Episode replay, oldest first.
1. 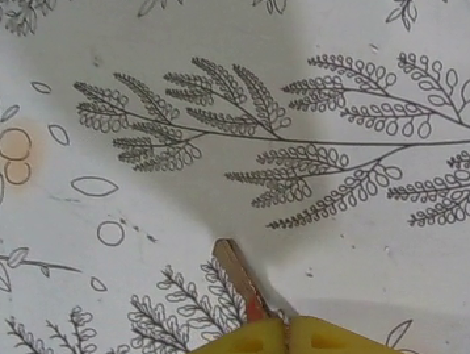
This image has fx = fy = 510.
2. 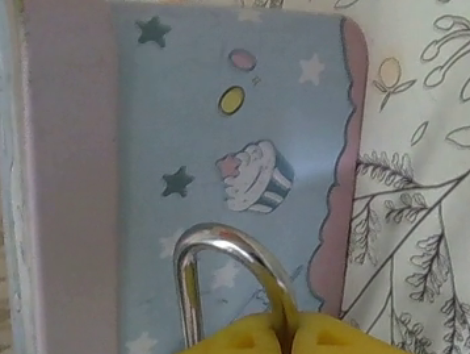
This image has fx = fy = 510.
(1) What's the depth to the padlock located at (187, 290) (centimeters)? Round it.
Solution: about 10 cm
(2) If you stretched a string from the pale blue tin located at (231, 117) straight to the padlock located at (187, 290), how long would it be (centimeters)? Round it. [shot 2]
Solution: about 3 cm
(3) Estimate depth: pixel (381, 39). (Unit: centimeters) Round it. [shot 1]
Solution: about 10 cm
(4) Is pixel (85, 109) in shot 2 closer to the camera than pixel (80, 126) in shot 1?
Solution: yep
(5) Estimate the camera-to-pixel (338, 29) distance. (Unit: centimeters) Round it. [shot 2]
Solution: about 11 cm
